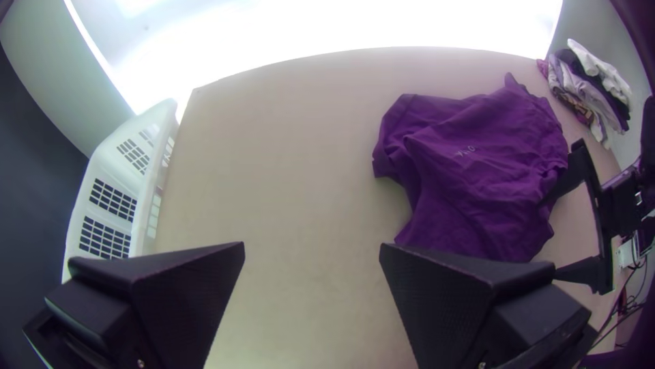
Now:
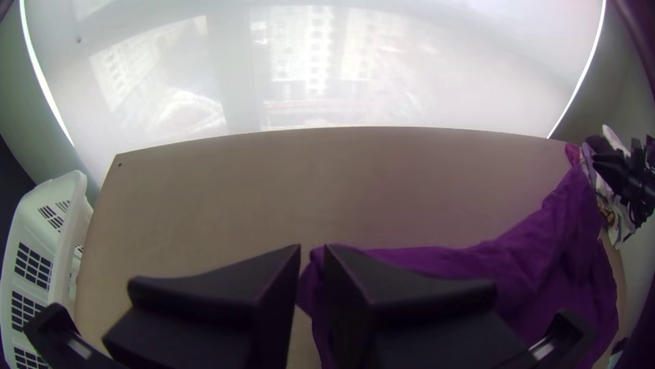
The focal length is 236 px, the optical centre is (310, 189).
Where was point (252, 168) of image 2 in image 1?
[284, 74]
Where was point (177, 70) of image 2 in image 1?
[224, 40]
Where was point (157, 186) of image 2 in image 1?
[229, 92]
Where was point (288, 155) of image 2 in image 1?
[304, 67]
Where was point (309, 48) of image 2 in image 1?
[312, 15]
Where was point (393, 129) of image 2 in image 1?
[367, 49]
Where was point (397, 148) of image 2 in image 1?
[368, 57]
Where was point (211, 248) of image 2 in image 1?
[266, 106]
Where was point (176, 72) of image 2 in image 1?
[224, 41]
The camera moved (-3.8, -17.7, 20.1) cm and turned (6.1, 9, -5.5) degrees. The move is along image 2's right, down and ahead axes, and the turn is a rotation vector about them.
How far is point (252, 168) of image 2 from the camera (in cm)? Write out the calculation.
Same point in image 1: (284, 74)
Lens distortion: too large to triangulate
Depth ≈ 26.8 cm
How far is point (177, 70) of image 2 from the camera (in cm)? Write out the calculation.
Same point in image 1: (224, 40)
Lens distortion: too large to triangulate
Depth ≈ 38.1 cm
